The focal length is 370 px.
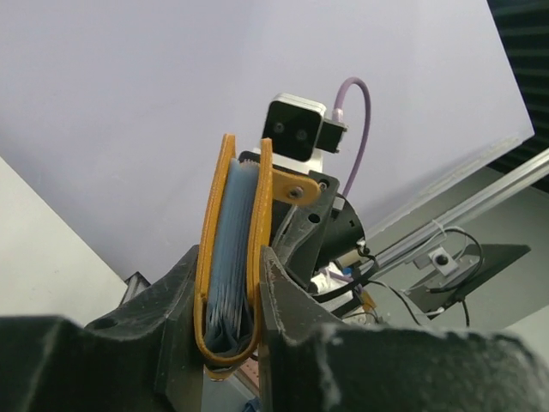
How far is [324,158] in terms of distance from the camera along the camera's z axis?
2.575 feet

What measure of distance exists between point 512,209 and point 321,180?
13.704 feet

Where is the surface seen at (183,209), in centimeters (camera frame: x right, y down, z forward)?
(-19.2, 0.6, 76.6)

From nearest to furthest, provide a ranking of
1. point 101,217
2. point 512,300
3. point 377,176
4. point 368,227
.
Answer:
point 101,217
point 377,176
point 368,227
point 512,300

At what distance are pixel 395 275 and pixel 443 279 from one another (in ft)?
0.36

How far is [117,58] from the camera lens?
2.134 ft

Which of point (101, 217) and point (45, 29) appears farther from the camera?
point (101, 217)

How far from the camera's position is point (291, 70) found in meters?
0.70

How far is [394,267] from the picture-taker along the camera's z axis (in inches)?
32.80

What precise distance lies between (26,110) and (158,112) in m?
0.24

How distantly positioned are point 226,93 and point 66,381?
70.8 cm

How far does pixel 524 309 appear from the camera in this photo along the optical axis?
3031mm

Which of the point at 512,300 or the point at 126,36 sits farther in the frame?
the point at 512,300

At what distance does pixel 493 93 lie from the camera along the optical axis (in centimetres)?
80.4

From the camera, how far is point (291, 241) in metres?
0.23

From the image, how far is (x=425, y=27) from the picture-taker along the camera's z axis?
2.375ft

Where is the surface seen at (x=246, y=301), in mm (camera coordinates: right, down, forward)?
(-9, 29, 114)

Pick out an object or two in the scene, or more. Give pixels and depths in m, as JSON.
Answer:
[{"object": "card holder", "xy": [230, 257], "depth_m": 0.122}]
